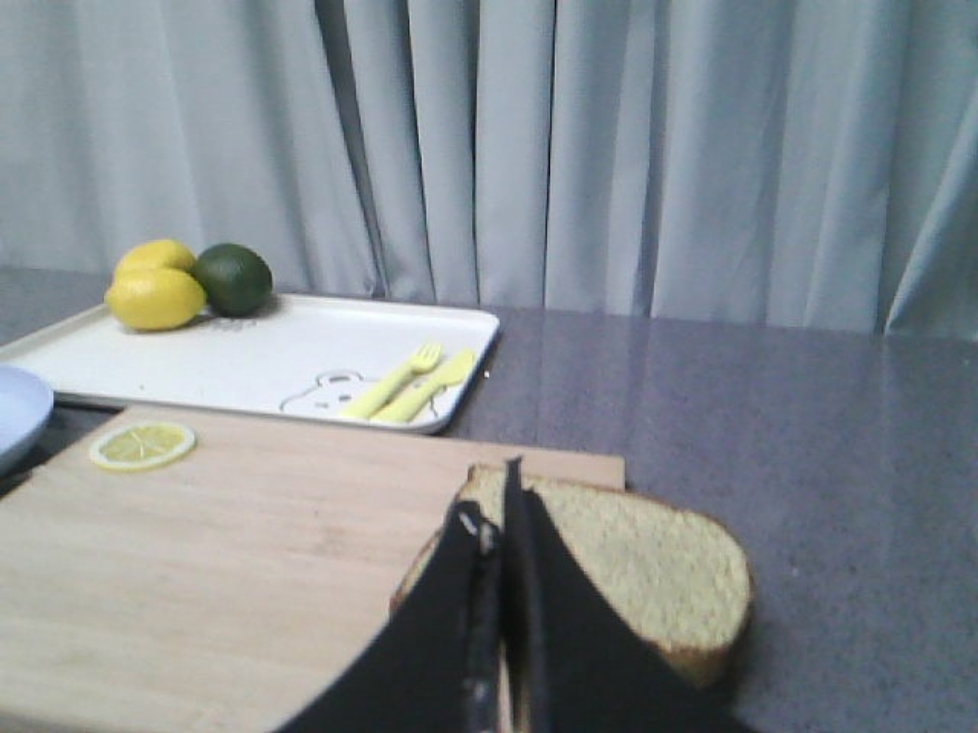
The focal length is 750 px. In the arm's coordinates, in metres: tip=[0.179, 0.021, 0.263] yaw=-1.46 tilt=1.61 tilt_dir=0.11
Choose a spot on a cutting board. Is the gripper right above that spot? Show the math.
Cutting board: pixel (188, 596)
Where the gripper would land: below the image
Error right in the image ≈ -0.135 m
Error up in the image ≈ 0.179 m
Image right, in the arm's axes = (cos(yaw), sin(yaw)) = (cos(-1.46), sin(-1.46)) = (0.111, -0.994)
Image up, in the arm's axes = (-sin(yaw), cos(yaw)) = (0.994, 0.111)
Move = error right × image right + error up × image up = -0.135 × (0.111, -0.994) + 0.179 × (0.994, 0.111) = (0.163, 0.154) m
Target = tip + move = (0.179, 0.021) + (0.163, 0.154) = (0.342, 0.175) m
Length of the move = √(0.163² + 0.154²) = 0.224 m
Lined up (within 0.02 m)? 0.224 ≥ 0.02, so no
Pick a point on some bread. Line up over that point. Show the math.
Bread: pixel (667, 565)
Where the gripper would land: below the image
Error right in the image ≈ 0.075 m
Error up in the image ≈ 0.185 m
Image right, in the arm's axes = (cos(yaw), sin(yaw)) = (cos(-1.46), sin(-1.46)) = (0.111, -0.994)
Image up, in the arm's axes = (-sin(yaw), cos(yaw)) = (0.994, 0.111)
Move = error right × image right + error up × image up = 0.075 × (0.111, -0.994) + 0.185 × (0.994, 0.111) = (0.192, -0.054) m
Target = tip + move = (0.179, 0.021) + (0.192, -0.054) = (0.371, -0.033) m
Length of the move = √(0.192² + (-0.054)²) = 0.199 m
Lined up before moving (within 0.02 m)? 0.199 ≥ 0.02, so no
